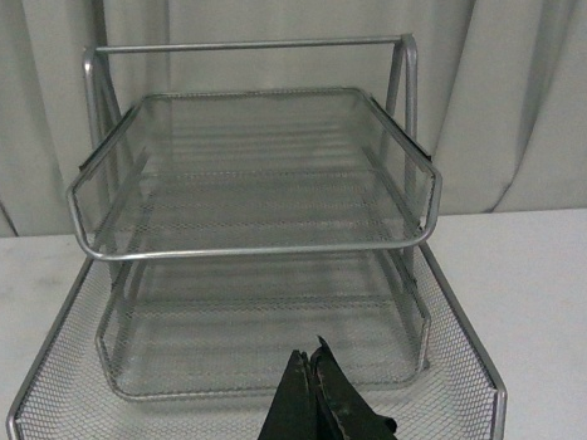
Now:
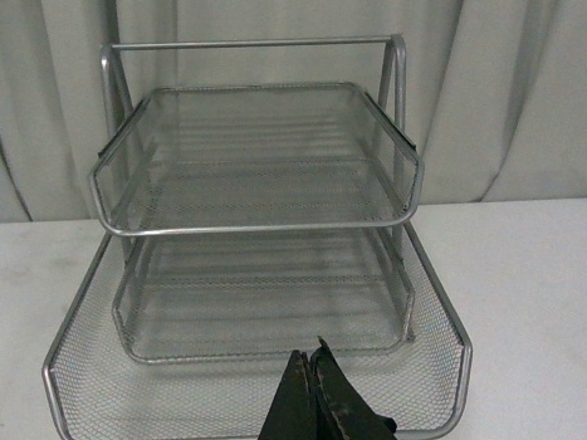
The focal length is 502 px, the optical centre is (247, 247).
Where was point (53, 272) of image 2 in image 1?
[37, 292]
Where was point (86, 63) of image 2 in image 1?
[70, 68]
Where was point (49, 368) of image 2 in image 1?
[15, 418]
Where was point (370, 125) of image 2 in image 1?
[377, 132]
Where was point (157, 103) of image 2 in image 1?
[148, 111]
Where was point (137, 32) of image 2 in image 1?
[126, 33]
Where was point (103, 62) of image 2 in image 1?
[87, 67]
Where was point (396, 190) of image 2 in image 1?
[408, 204]
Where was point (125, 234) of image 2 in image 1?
[107, 258]
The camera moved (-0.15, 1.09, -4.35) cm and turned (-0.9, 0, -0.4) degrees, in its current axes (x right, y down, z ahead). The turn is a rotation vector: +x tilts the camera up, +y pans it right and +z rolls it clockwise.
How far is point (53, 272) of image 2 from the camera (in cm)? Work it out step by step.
In image 1: (37, 292)
Lens distortion: small
Corrected for the turn = (37, 292) rotated by (0.9, 0, 0.4) degrees = (37, 283)
Shift in x = 37 - 53 = -16 px
Pixels from centre = 37 - 247 = -210 px
Depth = (focal length · move right - pixels from centre · move ahead) / shift = (502 · (-0.15) - (-210) · (-4.35)) / (-16) = (-75.3 - 913.5) / (-16) = -988.8 / (-16) = 61.8 cm
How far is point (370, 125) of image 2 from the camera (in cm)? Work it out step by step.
In image 1: (377, 132)
Lens distortion: small
Corrected for the turn = (377, 132) rotated by (0.9, 0, 0.4) degrees = (378, 125)
Shift in x = 378 - 370 = 8 px, too small to triangulate
Depth ≈ 66.8 cm
